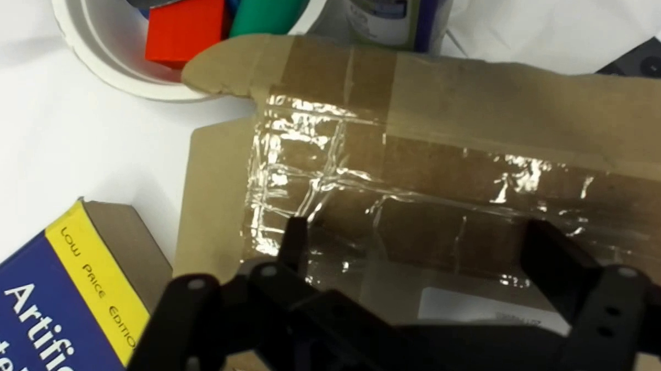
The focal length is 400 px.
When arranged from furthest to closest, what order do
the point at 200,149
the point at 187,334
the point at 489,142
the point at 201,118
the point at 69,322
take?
1. the point at 201,118
2. the point at 69,322
3. the point at 200,149
4. the point at 489,142
5. the point at 187,334

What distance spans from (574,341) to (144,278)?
19.8cm

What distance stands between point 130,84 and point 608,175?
205 mm

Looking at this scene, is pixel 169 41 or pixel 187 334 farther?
pixel 169 41

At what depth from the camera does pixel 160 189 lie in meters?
0.252

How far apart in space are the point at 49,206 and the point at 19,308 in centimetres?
7.4

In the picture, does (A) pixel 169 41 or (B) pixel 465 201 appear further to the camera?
(A) pixel 169 41

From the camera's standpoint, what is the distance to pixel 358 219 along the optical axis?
0.161 metres

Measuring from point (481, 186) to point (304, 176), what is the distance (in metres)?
0.068

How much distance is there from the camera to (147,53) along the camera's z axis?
220 mm

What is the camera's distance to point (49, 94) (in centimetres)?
26.8

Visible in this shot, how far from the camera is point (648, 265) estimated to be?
0.147m

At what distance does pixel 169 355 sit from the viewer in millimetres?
84

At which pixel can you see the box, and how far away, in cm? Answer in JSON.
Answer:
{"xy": [434, 167], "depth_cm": 15.2}

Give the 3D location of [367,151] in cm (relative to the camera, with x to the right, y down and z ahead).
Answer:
(1.4, -1.3, 15.5)

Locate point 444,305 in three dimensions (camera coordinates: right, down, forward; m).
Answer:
(0.047, 0.049, 0.165)

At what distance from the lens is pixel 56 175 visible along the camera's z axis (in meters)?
0.262

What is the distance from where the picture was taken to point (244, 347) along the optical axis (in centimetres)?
11.6
